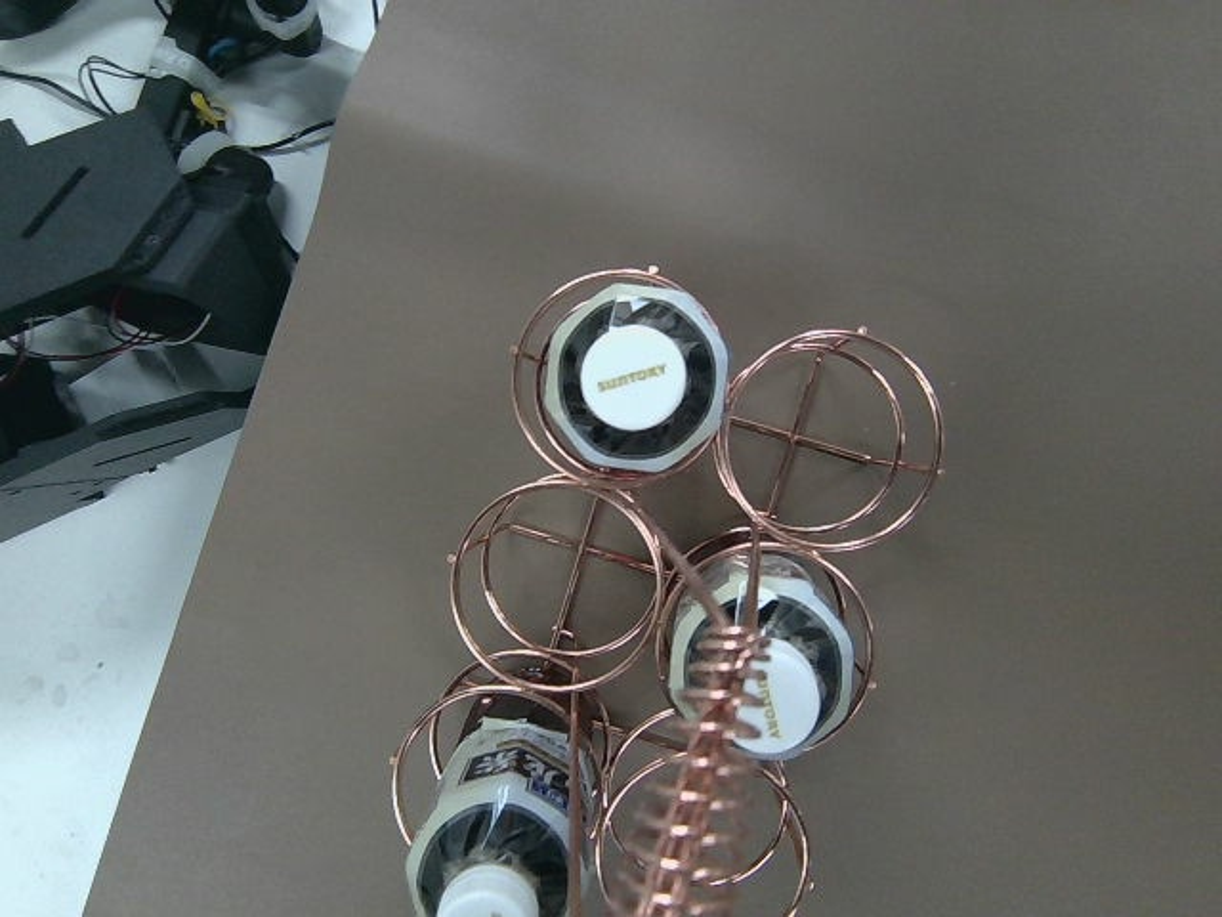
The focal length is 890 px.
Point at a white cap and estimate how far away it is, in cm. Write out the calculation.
Pixel: (634, 371)
Edge pixels: (581, 378), (686, 378)
Size in pixels = 686 - 581 = 105 px
Actual size ≈ 3.6 cm
Depth = focal length * actual size / size in pixels = 890 * 3.6 / 105 = 30.5 cm
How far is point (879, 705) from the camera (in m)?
0.45
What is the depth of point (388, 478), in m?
0.45
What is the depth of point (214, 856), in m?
0.47
